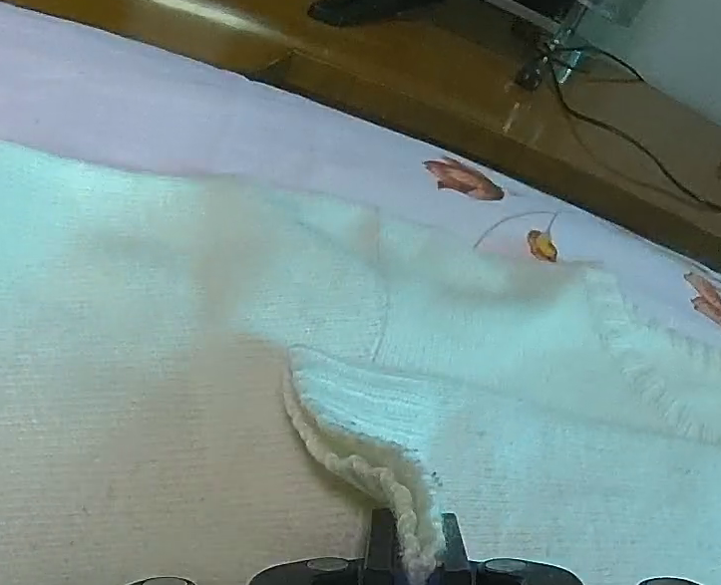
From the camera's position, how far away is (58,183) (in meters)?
0.184

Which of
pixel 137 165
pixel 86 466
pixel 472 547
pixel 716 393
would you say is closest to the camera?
pixel 86 466

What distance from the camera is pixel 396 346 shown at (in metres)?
0.191

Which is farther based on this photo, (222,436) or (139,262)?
(139,262)

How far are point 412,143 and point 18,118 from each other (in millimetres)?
158

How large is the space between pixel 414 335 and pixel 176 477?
0.266ft

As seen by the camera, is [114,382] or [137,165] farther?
[137,165]

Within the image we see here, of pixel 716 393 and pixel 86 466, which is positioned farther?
pixel 716 393

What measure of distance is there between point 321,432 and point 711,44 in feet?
3.173

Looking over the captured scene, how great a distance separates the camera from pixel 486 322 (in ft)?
0.697

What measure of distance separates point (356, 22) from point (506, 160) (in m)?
0.180

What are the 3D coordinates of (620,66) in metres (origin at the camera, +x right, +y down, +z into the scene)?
(0.340, -0.307, 0.929)

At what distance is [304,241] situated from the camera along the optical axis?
20.7 cm

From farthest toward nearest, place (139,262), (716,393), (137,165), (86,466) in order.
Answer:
(716,393), (137,165), (139,262), (86,466)

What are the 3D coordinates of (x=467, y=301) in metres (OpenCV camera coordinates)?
(0.031, 0.003, 0.216)

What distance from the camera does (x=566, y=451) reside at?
0.615ft

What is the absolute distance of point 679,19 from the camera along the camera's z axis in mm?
892

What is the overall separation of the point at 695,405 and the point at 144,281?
7.06 inches

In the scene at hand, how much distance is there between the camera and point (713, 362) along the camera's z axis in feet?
0.861

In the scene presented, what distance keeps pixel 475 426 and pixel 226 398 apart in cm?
6.2

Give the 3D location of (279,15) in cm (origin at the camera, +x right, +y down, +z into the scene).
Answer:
(-6.9, -22.9, 59.1)

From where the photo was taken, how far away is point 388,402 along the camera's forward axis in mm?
171

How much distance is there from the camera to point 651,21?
0.898m
